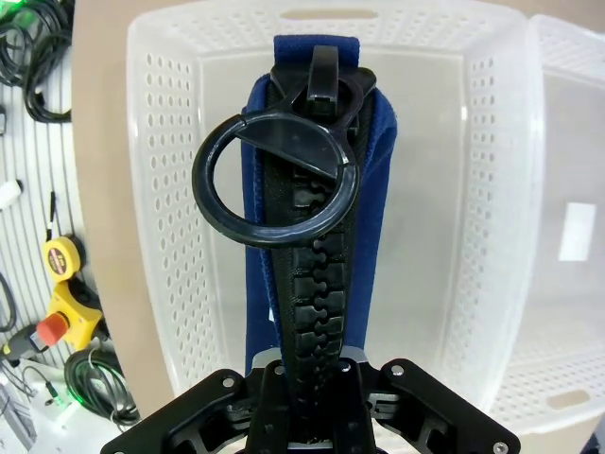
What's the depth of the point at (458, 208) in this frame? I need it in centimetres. 23.1
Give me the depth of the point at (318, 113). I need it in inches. 3.2
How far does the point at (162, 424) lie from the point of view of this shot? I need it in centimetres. 7.9
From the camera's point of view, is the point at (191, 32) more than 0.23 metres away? No
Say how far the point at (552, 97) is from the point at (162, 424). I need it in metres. 0.302
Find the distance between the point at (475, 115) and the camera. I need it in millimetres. 202
